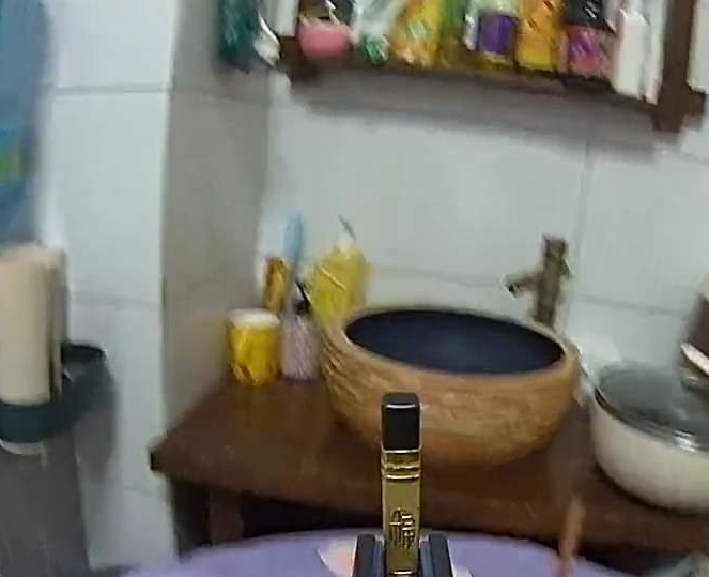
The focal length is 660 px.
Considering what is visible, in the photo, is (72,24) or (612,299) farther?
(612,299)

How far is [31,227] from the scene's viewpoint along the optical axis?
2.946 ft

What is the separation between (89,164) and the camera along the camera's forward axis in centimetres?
86.2

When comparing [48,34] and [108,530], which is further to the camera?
[108,530]

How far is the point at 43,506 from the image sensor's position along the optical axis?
869 millimetres

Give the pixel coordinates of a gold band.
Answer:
[402, 536]

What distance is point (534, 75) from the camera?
1036 millimetres

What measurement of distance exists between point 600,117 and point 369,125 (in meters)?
0.420

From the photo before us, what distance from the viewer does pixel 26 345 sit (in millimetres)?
693

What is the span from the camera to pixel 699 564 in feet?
2.479

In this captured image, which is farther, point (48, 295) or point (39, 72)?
point (39, 72)

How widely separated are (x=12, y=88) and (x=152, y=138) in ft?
0.676

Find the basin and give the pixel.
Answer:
[449,376]

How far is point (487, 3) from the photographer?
1.028 meters

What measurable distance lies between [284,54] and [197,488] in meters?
0.758

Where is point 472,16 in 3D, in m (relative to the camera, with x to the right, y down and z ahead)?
(0.190, -0.465, 1.038)

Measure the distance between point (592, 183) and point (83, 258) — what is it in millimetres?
865

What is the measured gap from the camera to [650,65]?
1.015 meters

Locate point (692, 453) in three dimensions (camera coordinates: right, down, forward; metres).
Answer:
(0.421, 0.195, 0.724)
